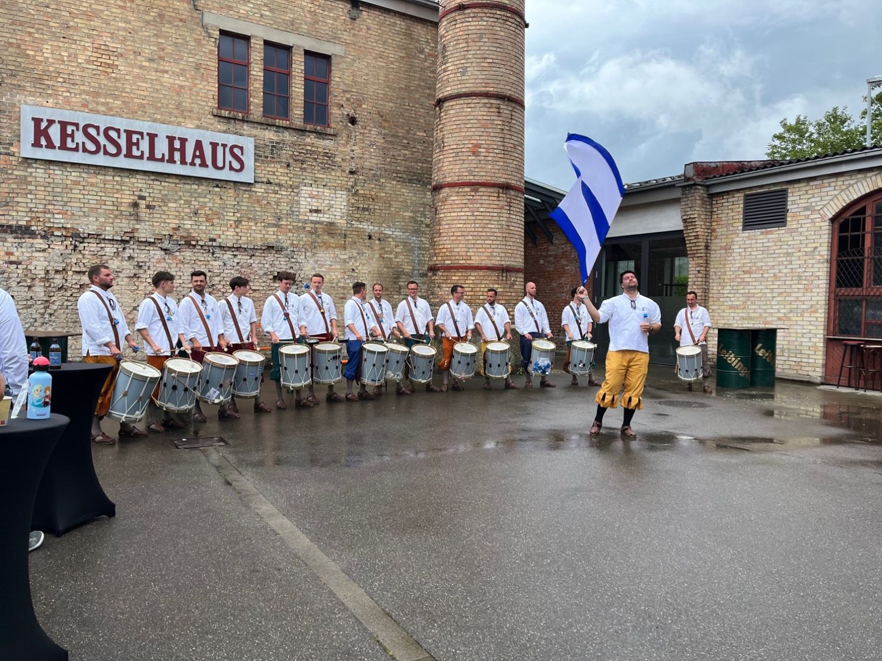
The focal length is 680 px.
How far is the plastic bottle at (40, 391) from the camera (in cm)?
335.5
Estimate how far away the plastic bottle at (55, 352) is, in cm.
465.2
